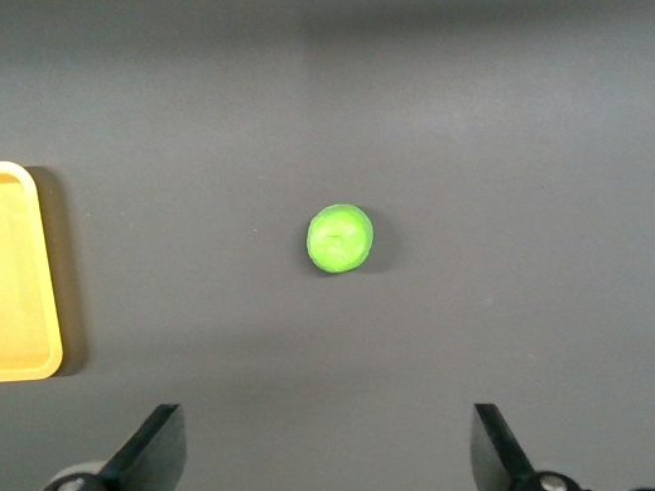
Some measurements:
At which pixel can you see the can, and how far away, in centimetres? If it isn't there, say "missing".
missing
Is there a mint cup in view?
No.
The table @ (324,451) — depth, in centimetres? If it isn't there, say "missing".
~62 centimeters.
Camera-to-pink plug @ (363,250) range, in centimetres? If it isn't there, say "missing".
missing
